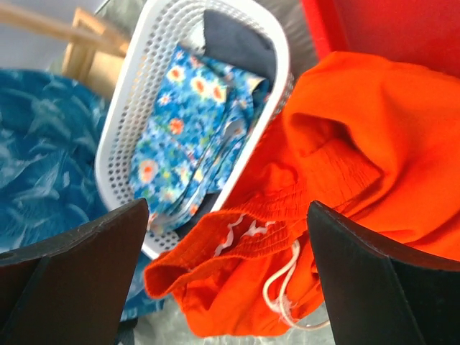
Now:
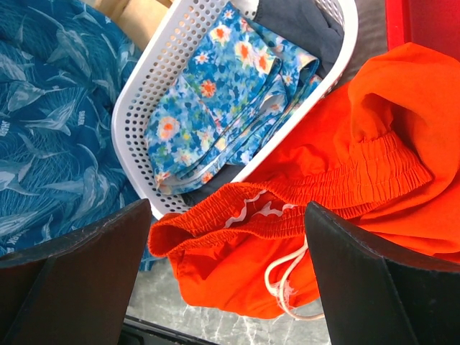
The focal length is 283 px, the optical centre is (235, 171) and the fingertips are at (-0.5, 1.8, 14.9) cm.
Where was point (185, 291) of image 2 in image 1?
[193, 324]
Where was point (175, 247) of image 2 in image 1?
[171, 285]
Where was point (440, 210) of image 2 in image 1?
[397, 201]
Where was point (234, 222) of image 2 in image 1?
[223, 248]
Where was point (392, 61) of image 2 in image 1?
[320, 72]
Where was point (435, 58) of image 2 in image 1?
[359, 61]
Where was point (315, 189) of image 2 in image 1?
[287, 202]
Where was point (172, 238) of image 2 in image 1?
[168, 276]
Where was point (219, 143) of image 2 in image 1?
[197, 175]
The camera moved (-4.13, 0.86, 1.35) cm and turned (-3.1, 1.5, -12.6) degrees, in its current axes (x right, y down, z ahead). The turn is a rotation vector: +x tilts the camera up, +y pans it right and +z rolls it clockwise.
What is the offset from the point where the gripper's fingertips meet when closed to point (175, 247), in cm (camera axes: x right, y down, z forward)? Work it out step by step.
Same point in image 1: (171, 285)
Lens distortion: small
Corrected for the turn = (171, 285) rotated by (3.1, -1.5, 12.6) degrees = (143, 251)
Shift in x = 143 - 175 = -32 px
Pixels from centre = 143 - 235 = -92 px
Depth = (focal length * move right - pixels from centre * move ahead) / shift = (283 * (-4.13) - (-92) * 1.35) / (-32) = (-1168.79 - (-124.2)) / (-32) = -1044.59 / (-32) = 32.6 cm
Right of the camera = (x - centre x) * depth / focal length = (175 - 235) * 32.6 / 283 = -6.9 cm
Down from the camera = (y - centre y) * depth / focal length = (247 - 171) * 32.6 / 283 = 8.8 cm
From the fingertips = (right, down, depth) - fingertips = (-6.9, 8.8, 32.6) - (-0.5, 1.8, 14.9) = (-6.4, 7.0, 17.7) cm
Between the fingers? no
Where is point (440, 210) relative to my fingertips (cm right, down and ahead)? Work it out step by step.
Same point in image 1: (397, 201)
Lens distortion: small
Corrected for the turn = (397, 201) rotated by (3.1, -1.5, 12.6) degrees = (378, 218)
Shift in x = 378 - 440 = -62 px
Pixels from centre = 378 - 235 = 143 px
Depth = (focal length * move right - pixels from centre * move ahead) / shift = (283 * (-4.13) - 143 * 1.35) / (-62) = (-1168.79 - 193.05) / (-62) = -1361.84 / (-62) = 22.0 cm
Right of the camera: about 16.2 cm
Down from the camera: about 3.1 cm
From the fingertips = (right, down, depth) - fingertips = (16.2, 3.1, 22.0) - (-0.5, 1.8, 14.9) = (16.7, 1.3, 7.1) cm
Between the fingers? no
